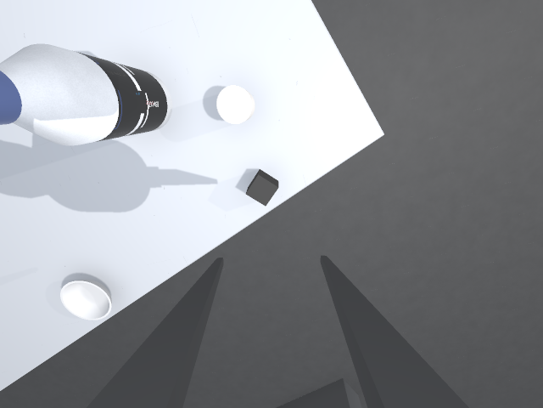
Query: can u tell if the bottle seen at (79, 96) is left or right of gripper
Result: left
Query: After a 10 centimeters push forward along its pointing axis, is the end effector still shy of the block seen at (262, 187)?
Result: yes
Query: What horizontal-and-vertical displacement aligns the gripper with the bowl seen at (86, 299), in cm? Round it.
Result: 29 centimeters to the left, 19 centimeters down
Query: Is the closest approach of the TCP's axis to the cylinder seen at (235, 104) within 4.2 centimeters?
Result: no
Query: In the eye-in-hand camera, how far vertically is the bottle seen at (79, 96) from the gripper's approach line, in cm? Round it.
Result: 10 centimeters up
